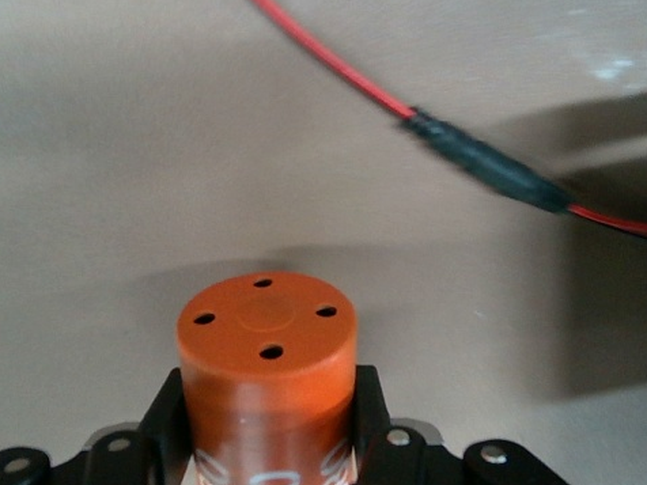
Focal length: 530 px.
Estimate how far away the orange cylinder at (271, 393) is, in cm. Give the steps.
Actual span ≈ 4.3 cm
Edges: (184, 393), (352, 393)
Apparent span = 352 − 184 = 168 px
Depth = focal length × actual span / apparent span = 530 × 4.3 / 168 = 13.6 cm
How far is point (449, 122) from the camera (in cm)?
15.6
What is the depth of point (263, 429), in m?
0.123
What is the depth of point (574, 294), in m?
0.183
